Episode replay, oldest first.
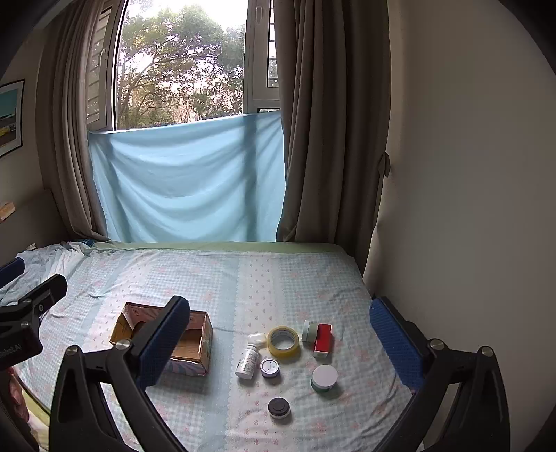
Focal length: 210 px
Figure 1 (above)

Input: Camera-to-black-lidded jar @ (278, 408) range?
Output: About 40.2 centimeters from the camera.
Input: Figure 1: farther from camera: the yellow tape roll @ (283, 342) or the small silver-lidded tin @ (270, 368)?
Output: The yellow tape roll is further.
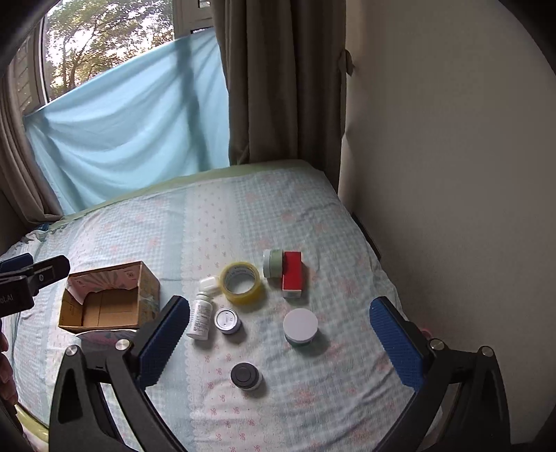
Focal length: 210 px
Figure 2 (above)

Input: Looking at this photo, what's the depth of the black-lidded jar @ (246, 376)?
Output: About 32.9 centimeters from the camera.
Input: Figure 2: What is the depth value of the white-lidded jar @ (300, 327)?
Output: The depth is 38.4 centimeters.
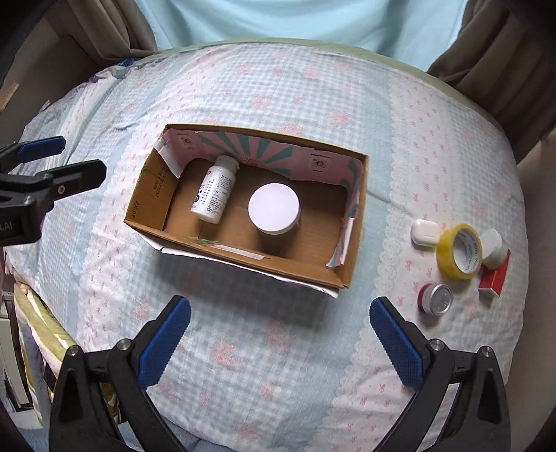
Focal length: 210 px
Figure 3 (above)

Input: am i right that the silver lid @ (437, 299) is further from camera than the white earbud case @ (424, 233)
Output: No.
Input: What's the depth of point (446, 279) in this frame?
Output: I'd estimate 28.8 centimeters.
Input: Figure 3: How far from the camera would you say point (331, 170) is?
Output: The depth is 29.1 centimeters.
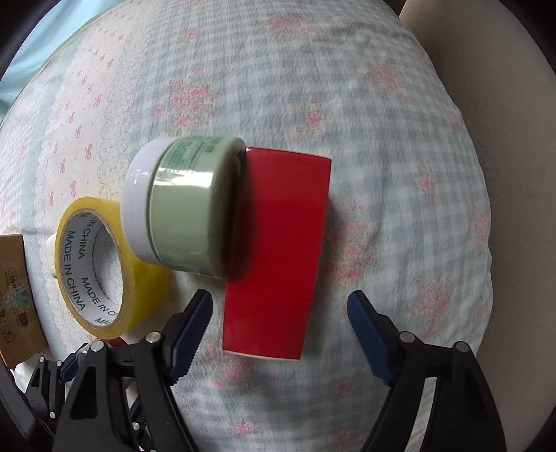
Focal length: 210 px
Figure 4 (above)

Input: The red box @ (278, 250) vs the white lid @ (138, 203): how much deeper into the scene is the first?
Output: Estimated 2.5 centimeters.
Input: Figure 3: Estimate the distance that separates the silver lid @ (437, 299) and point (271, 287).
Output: They're about 26.4 centimeters apart.
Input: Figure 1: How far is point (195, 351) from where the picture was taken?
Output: Point (195, 351) sits about 56.8 centimeters away.
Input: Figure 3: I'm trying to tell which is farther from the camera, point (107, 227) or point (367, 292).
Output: Point (107, 227) is further away.
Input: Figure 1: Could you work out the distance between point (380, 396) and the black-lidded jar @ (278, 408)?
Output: It's about 28.9 centimeters.
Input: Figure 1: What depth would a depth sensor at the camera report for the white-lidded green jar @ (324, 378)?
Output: Depth: 46.5 centimeters.
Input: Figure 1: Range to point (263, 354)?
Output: Approximately 58.3 centimeters.
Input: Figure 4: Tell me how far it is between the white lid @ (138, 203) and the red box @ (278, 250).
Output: 6.2 centimeters or so.
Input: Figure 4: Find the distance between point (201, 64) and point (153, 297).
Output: The distance is about 18.4 centimeters.
